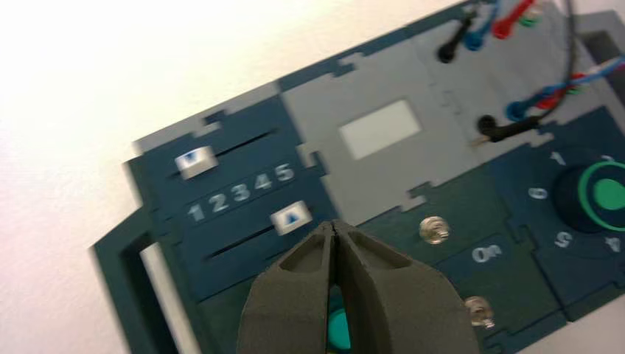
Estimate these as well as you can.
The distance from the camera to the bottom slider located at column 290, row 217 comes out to 19 cm.
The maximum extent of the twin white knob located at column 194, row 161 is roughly 2 cm.
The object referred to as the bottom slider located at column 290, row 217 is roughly 2 cm long.
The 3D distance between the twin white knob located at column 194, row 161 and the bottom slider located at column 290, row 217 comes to 7 cm.
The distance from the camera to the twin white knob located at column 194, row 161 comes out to 19 cm.
